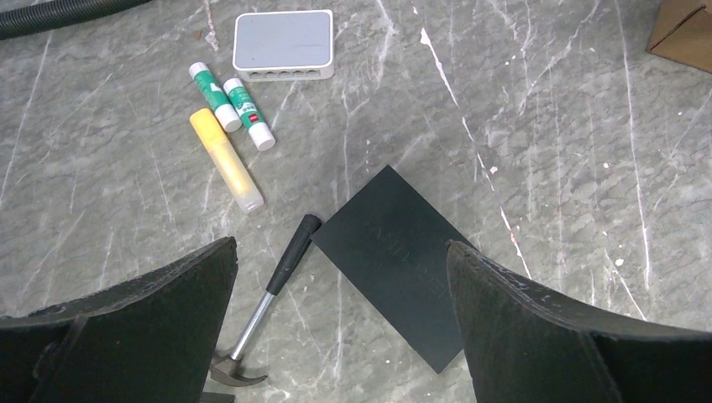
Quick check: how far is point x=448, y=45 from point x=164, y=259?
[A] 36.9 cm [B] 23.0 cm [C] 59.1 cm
A
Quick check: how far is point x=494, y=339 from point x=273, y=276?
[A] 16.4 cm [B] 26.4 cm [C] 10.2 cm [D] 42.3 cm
B
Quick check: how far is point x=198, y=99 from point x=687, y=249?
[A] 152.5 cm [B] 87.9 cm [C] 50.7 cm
C
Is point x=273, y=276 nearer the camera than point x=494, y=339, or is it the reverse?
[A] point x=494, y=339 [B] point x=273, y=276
A
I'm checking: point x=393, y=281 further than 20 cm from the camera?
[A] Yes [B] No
A
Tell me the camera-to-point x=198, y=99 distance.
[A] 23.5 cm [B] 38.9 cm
B
